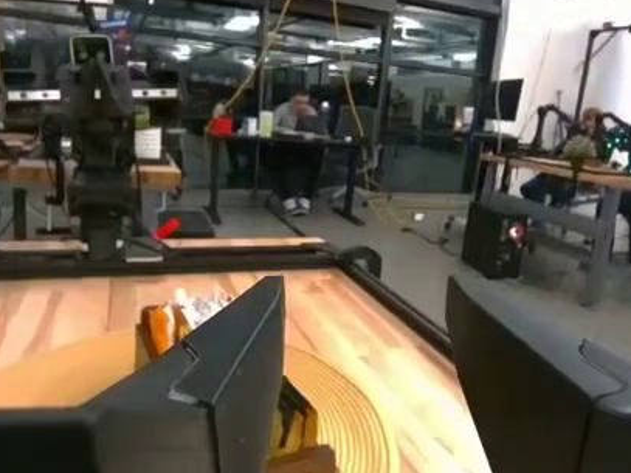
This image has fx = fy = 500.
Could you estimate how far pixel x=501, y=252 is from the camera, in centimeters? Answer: Around 345.3 centimeters.
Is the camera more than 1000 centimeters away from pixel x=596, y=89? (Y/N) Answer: N
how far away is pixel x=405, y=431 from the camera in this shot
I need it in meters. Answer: Approximately 0.426 meters.
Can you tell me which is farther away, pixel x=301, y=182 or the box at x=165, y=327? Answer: That would be pixel x=301, y=182.
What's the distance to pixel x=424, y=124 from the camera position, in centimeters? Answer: I'd say 544.3 centimeters.
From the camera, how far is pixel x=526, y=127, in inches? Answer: I'd estimate 166.0 inches.
